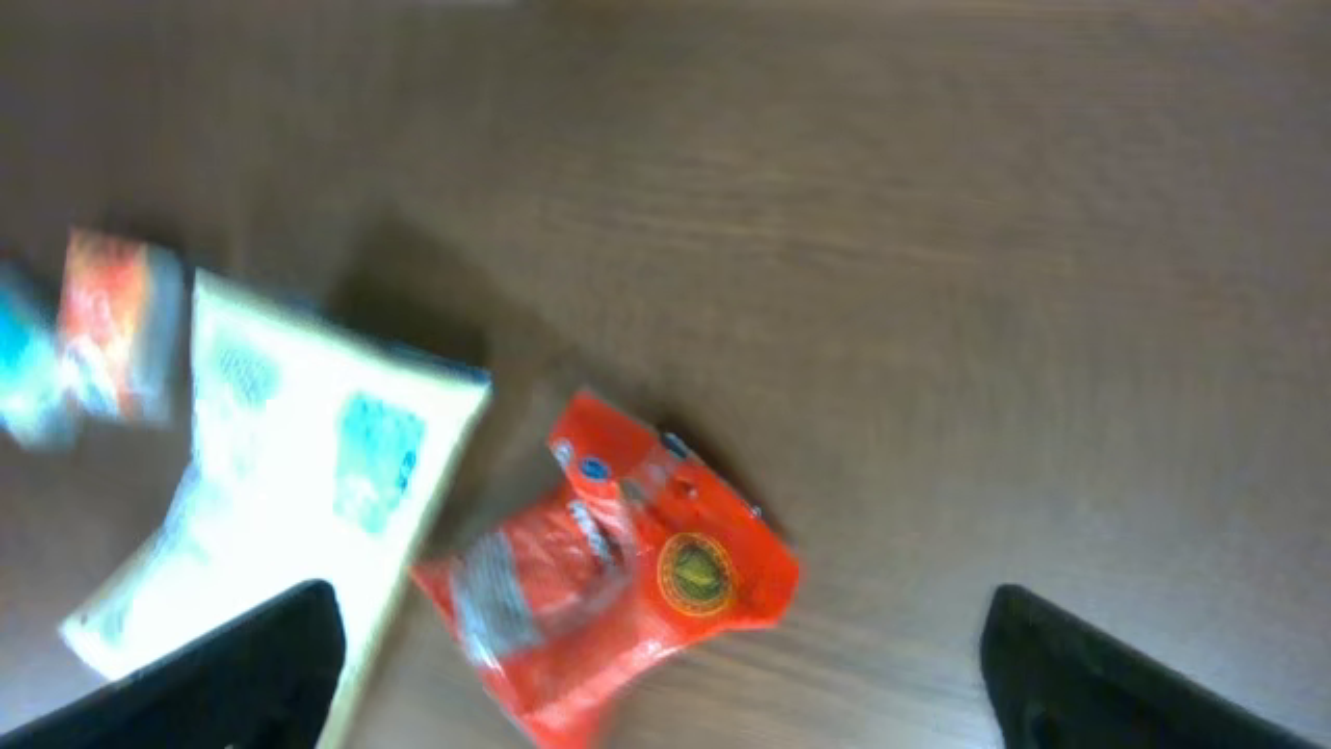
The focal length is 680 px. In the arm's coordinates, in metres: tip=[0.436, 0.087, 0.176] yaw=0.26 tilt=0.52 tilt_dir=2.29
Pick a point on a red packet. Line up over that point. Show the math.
Red packet: at (639, 564)
Going straight down, the gripper lands at: (773, 474)
Gap right in the picture ≈ -0.044 m
Gap up in the picture ≈ -0.029 m
Picture right, in the arm's axes = (cos(yaw), sin(yaw)) = (cos(0.26), sin(0.26)) = (0.966, 0.257)
Picture up, in the arm's axes = (-sin(yaw), cos(yaw)) = (-0.257, 0.966)
Move = gap right × picture right + gap up × picture up = -0.044 × (0.966, 0.257) + (-0.029) × (-0.257, 0.966) = (-0.035, -0.039) m
Goal = tip + move = (0.436, 0.087) + (-0.035, -0.039) = (0.401, 0.048) m
Distance to move = √((-0.035)² + (-0.039)²) = 0.052 m
Lined up before the move (within 0.02 m)? 0.052 ≥ 0.02, so no
